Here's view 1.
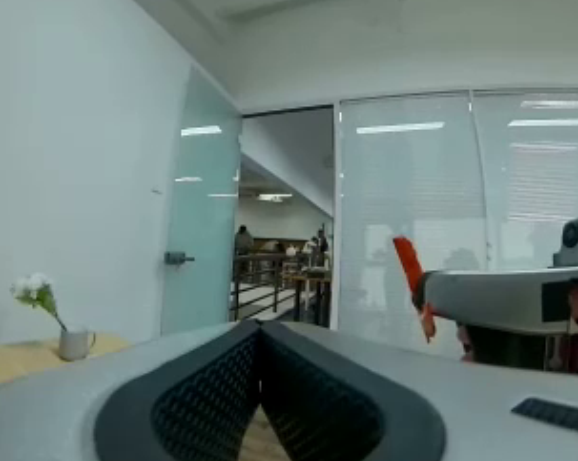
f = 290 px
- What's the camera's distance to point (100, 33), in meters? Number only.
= 1.09
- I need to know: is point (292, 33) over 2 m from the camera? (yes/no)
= Yes
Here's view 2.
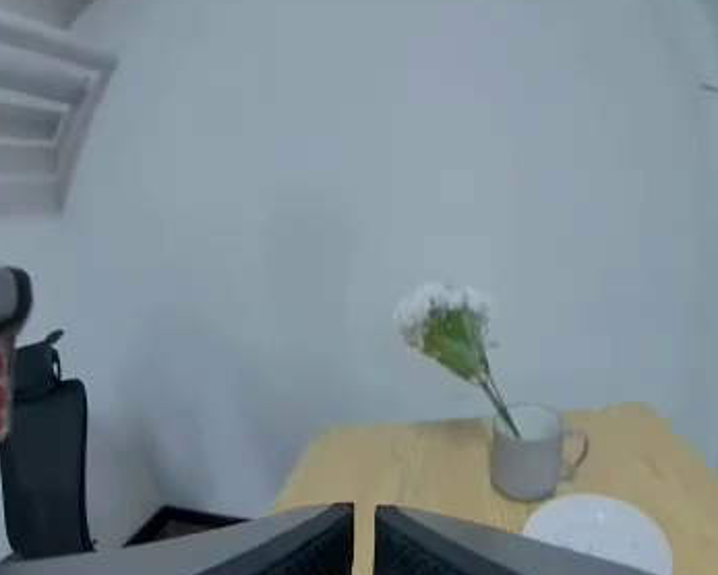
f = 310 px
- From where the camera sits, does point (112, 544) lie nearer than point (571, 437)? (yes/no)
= No
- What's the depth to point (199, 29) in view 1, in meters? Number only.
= 2.16
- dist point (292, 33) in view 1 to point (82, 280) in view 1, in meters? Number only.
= 2.69
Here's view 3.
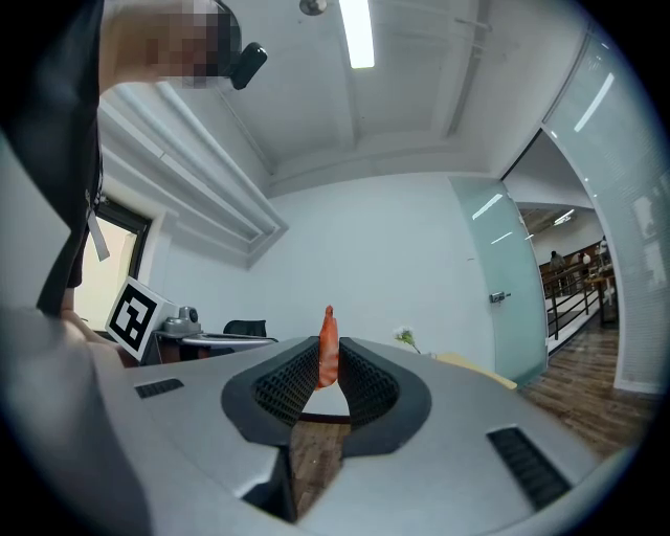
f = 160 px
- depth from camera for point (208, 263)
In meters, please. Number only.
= 1.22
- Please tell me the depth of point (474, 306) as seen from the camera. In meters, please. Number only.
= 1.14
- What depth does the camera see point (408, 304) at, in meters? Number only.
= 1.29
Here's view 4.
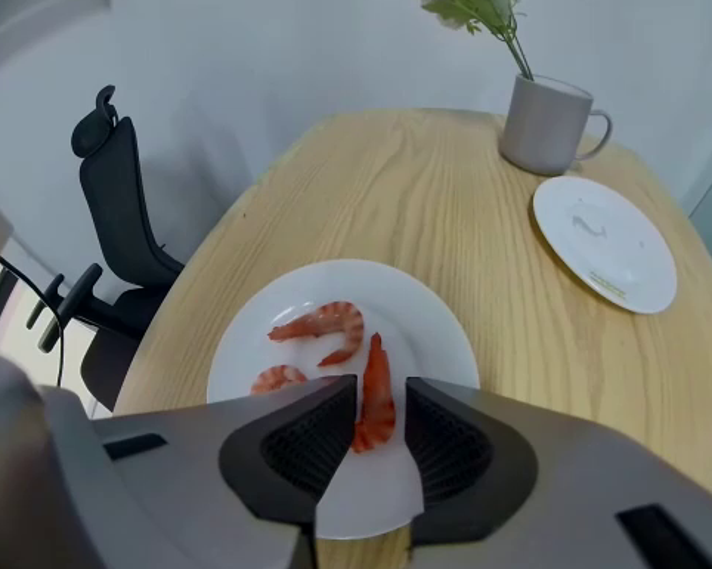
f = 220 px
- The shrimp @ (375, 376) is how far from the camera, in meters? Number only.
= 0.11
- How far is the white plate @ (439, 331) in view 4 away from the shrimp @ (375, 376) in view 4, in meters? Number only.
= 0.04
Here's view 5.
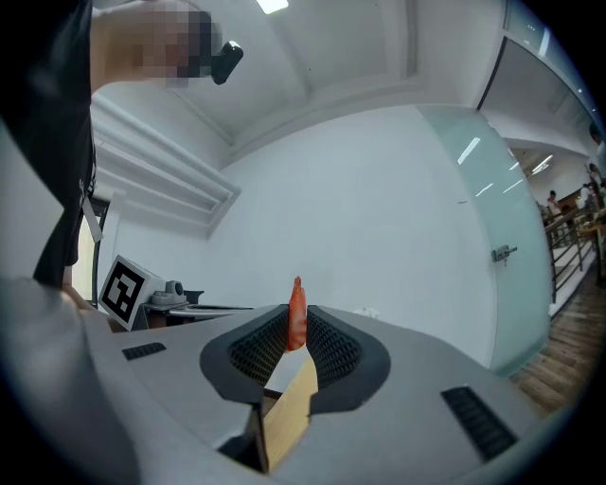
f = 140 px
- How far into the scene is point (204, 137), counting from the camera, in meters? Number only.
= 1.42
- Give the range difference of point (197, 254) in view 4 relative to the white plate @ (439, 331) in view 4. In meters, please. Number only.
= 0.11
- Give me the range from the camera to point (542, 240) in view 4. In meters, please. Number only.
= 0.14
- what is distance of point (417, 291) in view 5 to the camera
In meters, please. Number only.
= 0.72
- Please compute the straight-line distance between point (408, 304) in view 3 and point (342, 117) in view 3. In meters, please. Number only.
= 2.20
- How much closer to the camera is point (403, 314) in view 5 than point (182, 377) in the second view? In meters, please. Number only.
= 0.36
